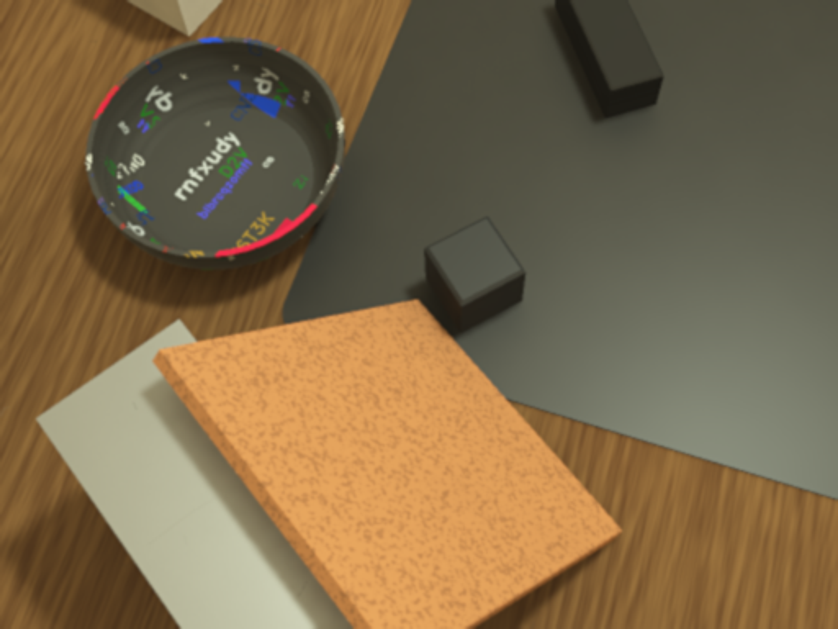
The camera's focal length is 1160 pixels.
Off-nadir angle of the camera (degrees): 25
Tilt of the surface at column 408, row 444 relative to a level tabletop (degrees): 44
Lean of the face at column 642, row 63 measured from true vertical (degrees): 90
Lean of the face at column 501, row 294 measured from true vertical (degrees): 1
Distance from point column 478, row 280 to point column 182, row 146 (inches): 5.3
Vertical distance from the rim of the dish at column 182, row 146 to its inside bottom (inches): 1.0
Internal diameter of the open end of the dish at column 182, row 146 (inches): 3.5
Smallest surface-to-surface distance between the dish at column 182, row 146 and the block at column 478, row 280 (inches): 1.6
